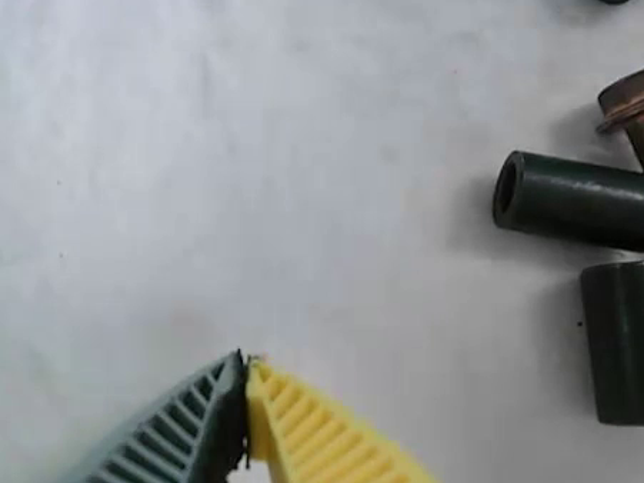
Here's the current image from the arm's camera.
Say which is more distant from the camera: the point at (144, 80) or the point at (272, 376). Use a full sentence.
Between the point at (144, 80) and the point at (272, 376), the object deeper in the scene is the point at (144, 80).
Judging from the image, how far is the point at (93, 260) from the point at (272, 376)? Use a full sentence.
Measured point to point, the point at (93, 260) and the point at (272, 376) are 5.6 centimeters apart.
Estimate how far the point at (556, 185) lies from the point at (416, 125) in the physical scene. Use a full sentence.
A string stretched from the point at (416, 125) to the point at (556, 185) would measure 3.5 centimeters.
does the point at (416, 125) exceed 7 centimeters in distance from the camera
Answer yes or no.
yes
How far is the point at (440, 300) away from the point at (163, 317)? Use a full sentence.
The Euclidean distance from the point at (440, 300) to the point at (163, 317) measures 6.4 centimeters.
